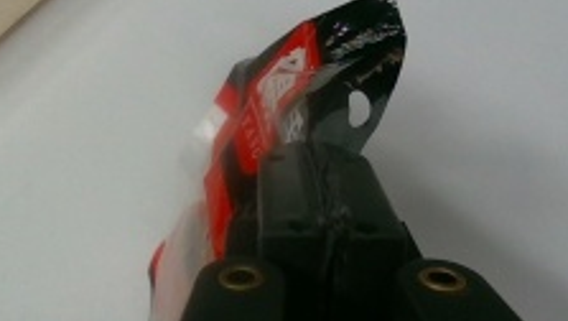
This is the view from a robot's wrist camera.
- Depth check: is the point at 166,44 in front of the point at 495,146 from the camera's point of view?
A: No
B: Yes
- A
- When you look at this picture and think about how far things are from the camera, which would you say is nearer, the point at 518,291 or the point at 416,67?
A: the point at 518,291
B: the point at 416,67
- A
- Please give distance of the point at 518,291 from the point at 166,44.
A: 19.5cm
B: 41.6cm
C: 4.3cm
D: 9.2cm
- A
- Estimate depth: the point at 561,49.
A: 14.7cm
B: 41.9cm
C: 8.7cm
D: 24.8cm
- D
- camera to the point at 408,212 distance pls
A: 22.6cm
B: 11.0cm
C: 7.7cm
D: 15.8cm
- A
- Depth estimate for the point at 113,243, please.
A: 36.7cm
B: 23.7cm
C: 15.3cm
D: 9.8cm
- B
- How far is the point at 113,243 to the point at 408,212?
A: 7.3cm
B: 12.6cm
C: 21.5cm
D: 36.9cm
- B
